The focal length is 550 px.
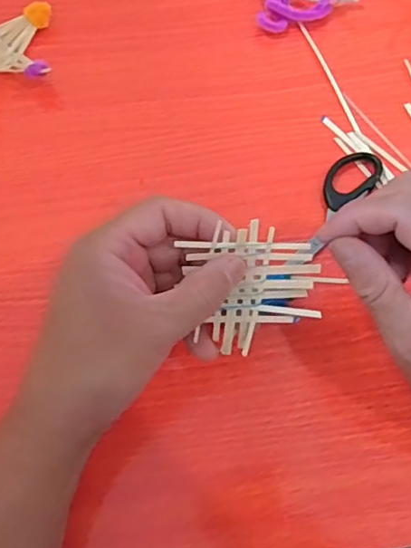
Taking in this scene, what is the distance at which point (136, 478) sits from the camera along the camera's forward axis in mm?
320

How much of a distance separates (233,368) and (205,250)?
95mm

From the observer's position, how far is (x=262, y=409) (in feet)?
1.087

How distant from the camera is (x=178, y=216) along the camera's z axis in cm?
27.1

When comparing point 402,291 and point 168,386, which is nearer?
point 402,291

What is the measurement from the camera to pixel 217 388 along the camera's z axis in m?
0.335

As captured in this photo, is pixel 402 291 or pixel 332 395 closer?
pixel 402 291

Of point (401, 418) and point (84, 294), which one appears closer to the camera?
point (84, 294)

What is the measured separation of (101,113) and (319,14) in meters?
0.194

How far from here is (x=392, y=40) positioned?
44.1 cm

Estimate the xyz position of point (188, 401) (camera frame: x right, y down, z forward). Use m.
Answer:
(-0.010, 0.074, 0.332)

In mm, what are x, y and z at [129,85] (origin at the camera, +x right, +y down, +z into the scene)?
(-59, -148, 422)

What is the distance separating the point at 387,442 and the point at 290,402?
57mm

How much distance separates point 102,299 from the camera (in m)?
0.250

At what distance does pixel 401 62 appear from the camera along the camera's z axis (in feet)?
1.399

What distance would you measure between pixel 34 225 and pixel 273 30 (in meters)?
0.245

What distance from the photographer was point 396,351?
26.2cm

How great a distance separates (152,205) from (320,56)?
0.240 metres

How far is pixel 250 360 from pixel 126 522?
11.2 centimetres

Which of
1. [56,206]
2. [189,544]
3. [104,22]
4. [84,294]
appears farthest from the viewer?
[104,22]

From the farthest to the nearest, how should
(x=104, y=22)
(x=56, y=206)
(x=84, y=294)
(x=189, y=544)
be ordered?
(x=104, y=22) → (x=56, y=206) → (x=189, y=544) → (x=84, y=294)

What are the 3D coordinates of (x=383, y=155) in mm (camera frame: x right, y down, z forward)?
(128, -86, 394)

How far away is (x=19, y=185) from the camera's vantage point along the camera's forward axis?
388 millimetres
